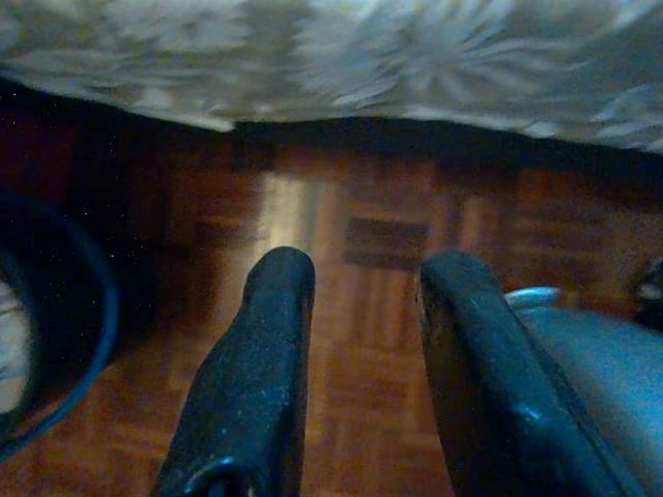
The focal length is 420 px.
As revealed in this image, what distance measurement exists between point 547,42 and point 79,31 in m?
0.344

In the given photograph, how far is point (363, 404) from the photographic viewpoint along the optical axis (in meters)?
0.694

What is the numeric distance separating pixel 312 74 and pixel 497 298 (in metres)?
0.302

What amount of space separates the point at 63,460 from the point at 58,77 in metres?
0.731

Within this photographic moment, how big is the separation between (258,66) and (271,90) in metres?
0.041

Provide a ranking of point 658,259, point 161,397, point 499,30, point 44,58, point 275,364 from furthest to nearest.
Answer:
1. point 161,397
2. point 658,259
3. point 44,58
4. point 499,30
5. point 275,364

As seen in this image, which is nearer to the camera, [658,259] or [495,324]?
[495,324]

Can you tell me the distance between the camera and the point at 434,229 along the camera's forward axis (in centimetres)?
66.6

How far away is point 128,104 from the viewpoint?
44.5 cm

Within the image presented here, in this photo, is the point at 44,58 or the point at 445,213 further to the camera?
the point at 445,213

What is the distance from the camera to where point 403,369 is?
0.683 meters

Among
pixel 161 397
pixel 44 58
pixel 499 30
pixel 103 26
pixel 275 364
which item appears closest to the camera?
pixel 275 364

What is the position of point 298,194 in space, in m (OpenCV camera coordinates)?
(-0.056, -0.091, 0.692)

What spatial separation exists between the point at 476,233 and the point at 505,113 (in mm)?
310

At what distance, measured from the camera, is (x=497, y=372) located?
0.060 meters

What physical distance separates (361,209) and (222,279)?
27.1cm

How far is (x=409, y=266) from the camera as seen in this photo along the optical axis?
0.674 m

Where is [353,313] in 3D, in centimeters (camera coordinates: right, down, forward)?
(3.5, 10.6, 68.9)

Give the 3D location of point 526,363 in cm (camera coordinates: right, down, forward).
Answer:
(2.8, 1.7, 6.0)

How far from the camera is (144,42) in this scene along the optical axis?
1.055ft

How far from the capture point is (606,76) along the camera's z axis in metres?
0.294

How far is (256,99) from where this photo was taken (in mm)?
399

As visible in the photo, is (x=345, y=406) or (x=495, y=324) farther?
(x=345, y=406)
